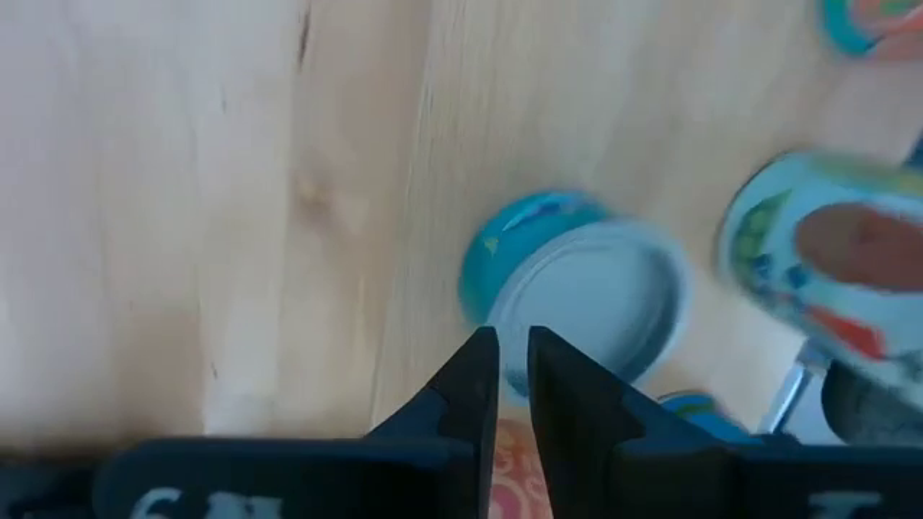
How much should the hand move in the plane normal to the approach direction to point right at the taller labelled can @ (829, 260)?

That's 9.6 centimeters right and 1.0 centimeters up.

How far to the side of the end effector does the teal-sided can @ (577, 290) lie?

Close to 2.5 centimeters right.

